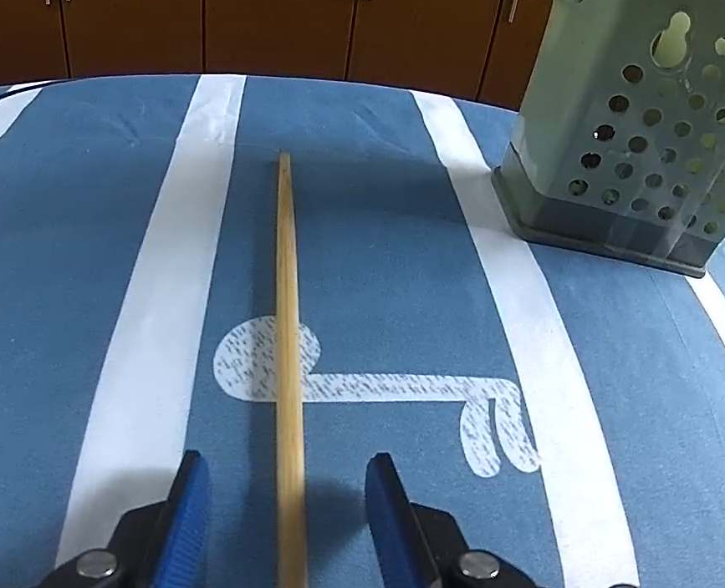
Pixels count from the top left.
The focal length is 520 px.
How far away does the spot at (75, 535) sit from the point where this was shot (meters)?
0.098 m

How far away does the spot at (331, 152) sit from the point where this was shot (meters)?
0.238 m

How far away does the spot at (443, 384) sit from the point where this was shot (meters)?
0.153 m

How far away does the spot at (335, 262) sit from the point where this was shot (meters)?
0.183 m

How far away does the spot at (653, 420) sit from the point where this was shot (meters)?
0.159 m

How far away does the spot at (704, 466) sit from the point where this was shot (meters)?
0.149 m

